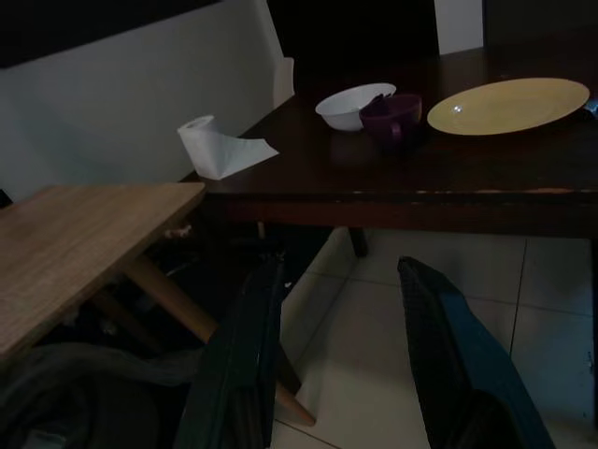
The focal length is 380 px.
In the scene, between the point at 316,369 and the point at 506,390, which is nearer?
the point at 506,390

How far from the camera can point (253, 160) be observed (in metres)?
0.70

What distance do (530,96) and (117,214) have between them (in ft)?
2.24

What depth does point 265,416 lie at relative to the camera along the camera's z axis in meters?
0.07

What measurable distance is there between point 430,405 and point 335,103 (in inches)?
28.64

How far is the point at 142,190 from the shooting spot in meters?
0.73

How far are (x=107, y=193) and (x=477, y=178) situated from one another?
70.0 centimetres

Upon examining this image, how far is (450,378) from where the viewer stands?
0.229ft

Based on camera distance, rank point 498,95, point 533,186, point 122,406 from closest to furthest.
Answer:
point 533,186 → point 498,95 → point 122,406

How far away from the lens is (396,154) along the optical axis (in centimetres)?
54.1

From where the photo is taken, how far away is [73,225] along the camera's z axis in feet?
2.25

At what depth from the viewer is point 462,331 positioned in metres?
0.07

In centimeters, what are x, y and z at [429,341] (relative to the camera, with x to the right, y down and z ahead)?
(2.8, 2.6, 8.1)

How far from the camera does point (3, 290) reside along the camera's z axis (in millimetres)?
547

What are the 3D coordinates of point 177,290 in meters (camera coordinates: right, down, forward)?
(-0.205, 0.119, 0.633)

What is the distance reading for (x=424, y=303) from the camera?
0.09 meters

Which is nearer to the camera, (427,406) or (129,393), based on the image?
(427,406)

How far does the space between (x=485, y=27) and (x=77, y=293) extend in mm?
1232

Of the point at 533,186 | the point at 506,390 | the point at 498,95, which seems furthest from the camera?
the point at 498,95

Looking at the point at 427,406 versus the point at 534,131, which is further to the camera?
the point at 534,131

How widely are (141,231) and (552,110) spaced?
23.45 inches

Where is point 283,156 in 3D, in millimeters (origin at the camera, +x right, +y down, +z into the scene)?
(-28, -113, 682)

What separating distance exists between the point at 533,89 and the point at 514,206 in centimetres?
25.1
